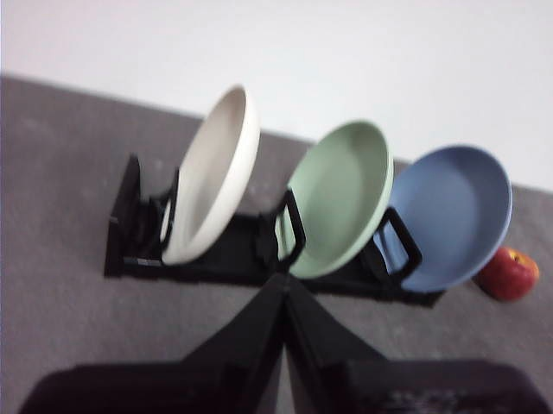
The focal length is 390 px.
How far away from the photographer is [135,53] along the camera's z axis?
66.5 cm

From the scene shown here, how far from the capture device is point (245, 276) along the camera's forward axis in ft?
1.430

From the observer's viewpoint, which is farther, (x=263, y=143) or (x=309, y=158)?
(x=263, y=143)

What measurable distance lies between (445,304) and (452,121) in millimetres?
459

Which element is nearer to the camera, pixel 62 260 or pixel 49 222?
pixel 62 260

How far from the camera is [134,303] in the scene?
38.5 cm

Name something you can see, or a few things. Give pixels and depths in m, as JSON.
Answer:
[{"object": "rack", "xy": [243, 254], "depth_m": 0.482}, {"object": "apple", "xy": [510, 274], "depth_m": 0.544}, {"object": "blue plate", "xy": [449, 216], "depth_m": 0.505}]

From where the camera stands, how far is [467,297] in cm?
55.9

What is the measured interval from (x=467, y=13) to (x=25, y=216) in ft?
2.465

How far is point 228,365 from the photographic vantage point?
6.0 cm

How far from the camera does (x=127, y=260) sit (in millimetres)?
396

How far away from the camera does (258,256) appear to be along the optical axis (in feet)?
1.550

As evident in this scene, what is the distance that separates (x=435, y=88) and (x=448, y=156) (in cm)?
31.7

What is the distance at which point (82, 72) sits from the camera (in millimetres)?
671

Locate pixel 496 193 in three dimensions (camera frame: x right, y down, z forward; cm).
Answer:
(24.7, -1.6, 45.6)

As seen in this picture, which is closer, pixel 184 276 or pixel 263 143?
pixel 184 276

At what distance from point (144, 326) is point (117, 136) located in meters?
0.344

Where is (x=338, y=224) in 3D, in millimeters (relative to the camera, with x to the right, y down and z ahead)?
(63, 19, 444)
